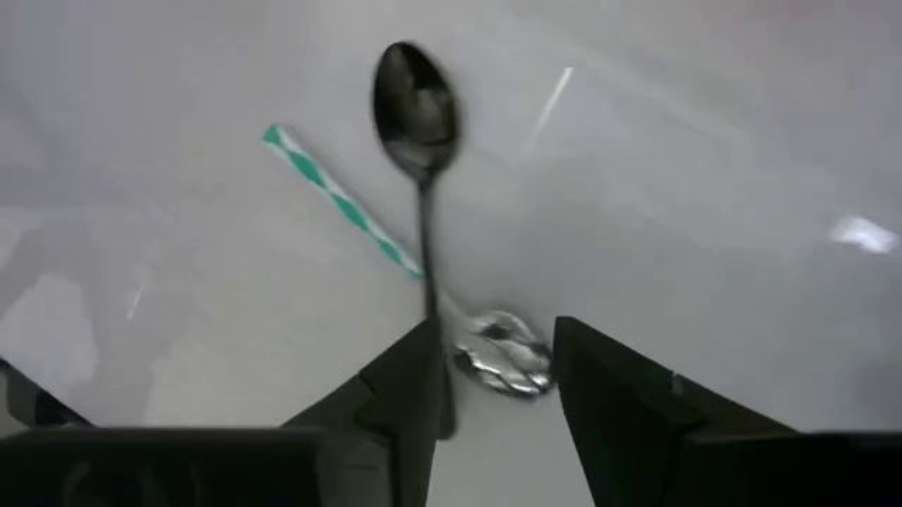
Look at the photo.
### Quick one, camera's view: which side of the teal-and-white striped handle is farther from the gripper, right or left?
Left

### Would a leftward sideways sweep of the gripper, in the camera's view, be the direction that could clip the teal-and-white striped handle?
Yes

